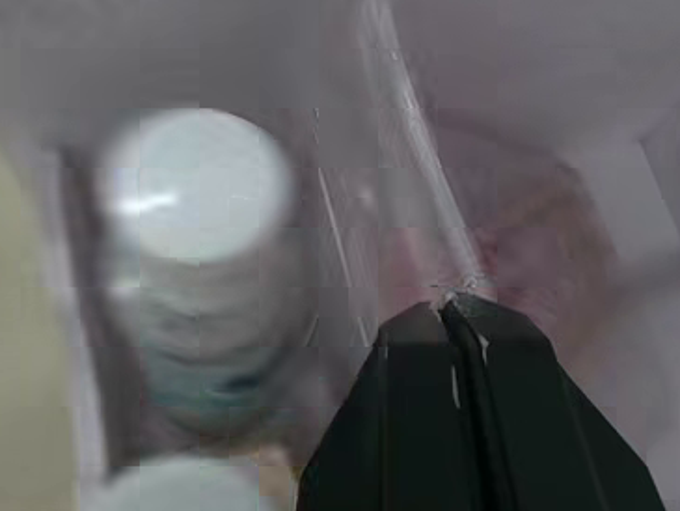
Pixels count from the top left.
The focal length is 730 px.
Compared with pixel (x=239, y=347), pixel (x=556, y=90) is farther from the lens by 7 cm.
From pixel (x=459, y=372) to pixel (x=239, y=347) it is 6 cm.
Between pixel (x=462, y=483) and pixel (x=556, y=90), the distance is 15 cm.
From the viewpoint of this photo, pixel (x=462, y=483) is 6 cm away.
